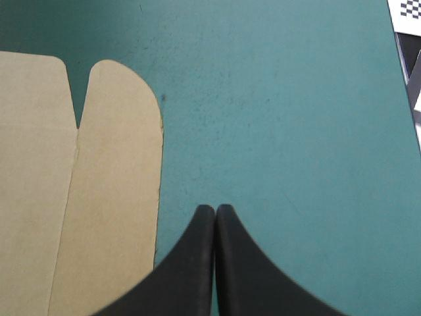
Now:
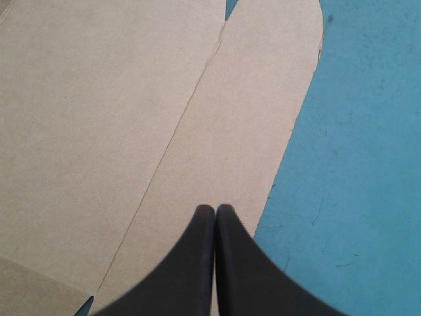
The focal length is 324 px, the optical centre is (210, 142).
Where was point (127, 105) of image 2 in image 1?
[12, 233]
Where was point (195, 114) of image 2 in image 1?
[73, 218]
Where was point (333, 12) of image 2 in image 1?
[164, 91]
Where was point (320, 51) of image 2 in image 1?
[161, 127]
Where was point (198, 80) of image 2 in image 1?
[69, 188]
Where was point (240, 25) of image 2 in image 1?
[92, 128]
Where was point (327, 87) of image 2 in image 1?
[177, 154]
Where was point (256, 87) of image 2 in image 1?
[120, 175]
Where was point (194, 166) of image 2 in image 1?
[85, 264]
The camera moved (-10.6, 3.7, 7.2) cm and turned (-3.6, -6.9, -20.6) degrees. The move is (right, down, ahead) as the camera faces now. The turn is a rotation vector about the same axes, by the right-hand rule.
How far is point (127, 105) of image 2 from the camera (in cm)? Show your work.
In image 1: (12, 233)
Lens distortion: small
With the camera's turn undone = (12, 233) rotated by (3.6, 6.9, 20.6) degrees = (49, 144)
Disparity in x = 49 − 127 = -78 px
Pixels from centre = 49 − 210 = -161 px
Depth = (focal length × move right − pixels from centre × move ahead) / disparity = (324 × (-10.6) − (-161) × 7.2) / (-78) = (-3434.4 − (-1159.2)) / (-78) = -2275.2 / (-78) = 29.2 cm
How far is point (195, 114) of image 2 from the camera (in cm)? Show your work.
In image 1: (73, 218)
Lens distortion: small
With the camera's turn undone = (73, 218) rotated by (3.6, 6.9, 20.6) degrees = (104, 151)
Disparity in x = 104 − 195 = -91 px
Pixels from centre = 104 − 210 = -106 px
Depth = (focal length × move right − pixels from centre × move ahead) / disparity = (324 × (-10.6) − (-106) × 7.2) / (-91) = (-3434.4 − (-763.2)) / (-91) = -2671.2 / (-91) = 29.4 cm
